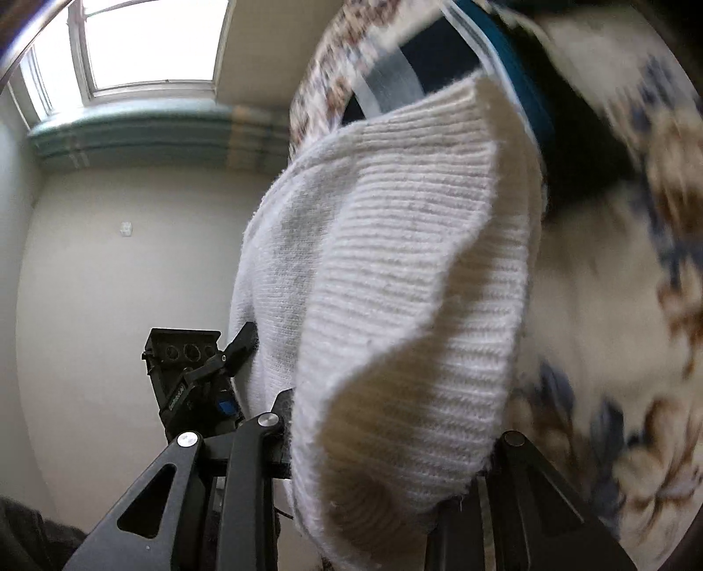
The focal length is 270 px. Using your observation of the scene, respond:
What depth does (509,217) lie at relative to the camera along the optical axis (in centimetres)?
6.0

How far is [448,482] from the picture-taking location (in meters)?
0.053

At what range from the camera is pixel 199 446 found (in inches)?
2.45

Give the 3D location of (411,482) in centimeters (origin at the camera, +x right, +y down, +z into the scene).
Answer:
(1.5, 4.7, 5.6)

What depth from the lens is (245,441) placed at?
0.065 m

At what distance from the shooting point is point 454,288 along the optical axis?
0.061 m

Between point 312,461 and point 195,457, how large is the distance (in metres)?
0.033

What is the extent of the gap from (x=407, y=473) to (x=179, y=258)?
1.791 metres

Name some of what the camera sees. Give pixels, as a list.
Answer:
- window (145, 44)

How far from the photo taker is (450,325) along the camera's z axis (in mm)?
60

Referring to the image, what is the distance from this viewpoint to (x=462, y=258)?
0.201 ft

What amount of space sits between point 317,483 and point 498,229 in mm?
78

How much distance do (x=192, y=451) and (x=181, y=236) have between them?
1807 mm

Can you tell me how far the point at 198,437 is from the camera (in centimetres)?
6.5

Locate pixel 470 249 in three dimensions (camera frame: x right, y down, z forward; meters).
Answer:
(0.029, -0.012, 0.061)
